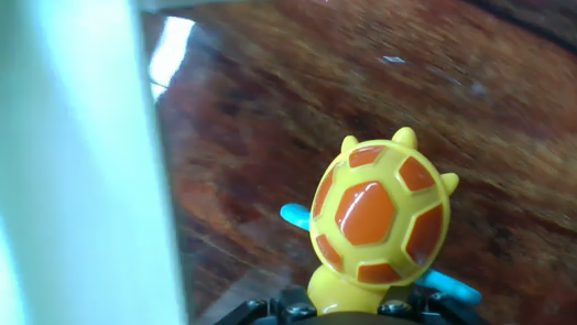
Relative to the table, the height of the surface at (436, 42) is 0.0 in.
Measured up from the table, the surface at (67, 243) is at 10.1 in.
